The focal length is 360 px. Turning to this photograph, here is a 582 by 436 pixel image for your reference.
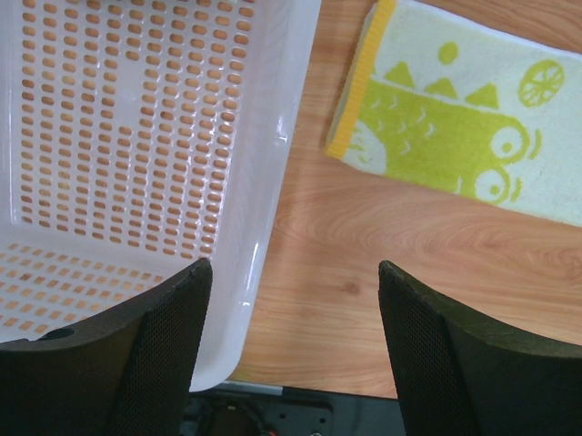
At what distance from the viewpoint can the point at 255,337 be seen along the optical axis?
1.114 ft

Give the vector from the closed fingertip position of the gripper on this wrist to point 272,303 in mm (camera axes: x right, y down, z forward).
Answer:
(-22, 57, 180)

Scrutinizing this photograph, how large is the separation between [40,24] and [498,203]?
379 mm

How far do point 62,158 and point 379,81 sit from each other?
25.9 cm

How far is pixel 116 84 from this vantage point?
26.7 centimetres

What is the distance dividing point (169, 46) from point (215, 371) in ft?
0.761

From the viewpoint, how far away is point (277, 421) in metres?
0.360

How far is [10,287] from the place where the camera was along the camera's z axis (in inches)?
10.13

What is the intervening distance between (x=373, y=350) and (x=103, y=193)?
11.06 inches

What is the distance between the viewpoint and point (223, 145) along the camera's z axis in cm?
28.2

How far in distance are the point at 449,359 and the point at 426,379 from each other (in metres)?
0.018

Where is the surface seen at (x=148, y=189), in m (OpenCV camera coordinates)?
(-0.122, -0.026, 0.291)

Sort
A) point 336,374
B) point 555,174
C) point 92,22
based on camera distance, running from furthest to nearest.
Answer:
point 336,374, point 555,174, point 92,22

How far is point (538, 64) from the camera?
261 mm

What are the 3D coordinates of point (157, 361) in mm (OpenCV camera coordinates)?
(-37, 37, 92)

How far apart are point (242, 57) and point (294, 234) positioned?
0.482 feet

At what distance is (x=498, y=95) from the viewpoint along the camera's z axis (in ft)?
0.882

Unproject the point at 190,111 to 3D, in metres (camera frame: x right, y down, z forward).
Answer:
(-0.083, -0.085, 0.274)

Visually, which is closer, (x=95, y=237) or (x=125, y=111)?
(x=125, y=111)

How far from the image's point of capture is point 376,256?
1.027ft

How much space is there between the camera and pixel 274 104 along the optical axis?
7.21 inches

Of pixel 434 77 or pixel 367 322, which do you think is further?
pixel 367 322

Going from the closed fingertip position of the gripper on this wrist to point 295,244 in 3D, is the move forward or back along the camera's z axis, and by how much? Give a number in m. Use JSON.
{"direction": "forward", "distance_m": 0.163}

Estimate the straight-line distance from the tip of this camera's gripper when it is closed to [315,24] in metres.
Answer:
0.120

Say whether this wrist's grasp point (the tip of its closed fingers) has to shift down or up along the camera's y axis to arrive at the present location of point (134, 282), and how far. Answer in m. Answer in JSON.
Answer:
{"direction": "down", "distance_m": 0.031}

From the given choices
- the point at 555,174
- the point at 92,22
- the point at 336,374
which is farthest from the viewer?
the point at 336,374

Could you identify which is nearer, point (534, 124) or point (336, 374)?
point (534, 124)
